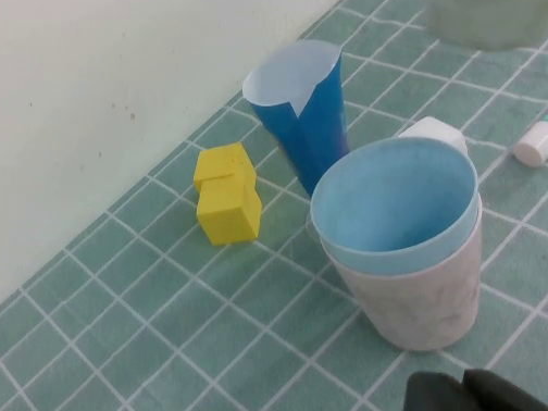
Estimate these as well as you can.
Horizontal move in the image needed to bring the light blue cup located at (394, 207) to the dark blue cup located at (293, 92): left.
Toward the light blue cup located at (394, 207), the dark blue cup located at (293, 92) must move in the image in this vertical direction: down.
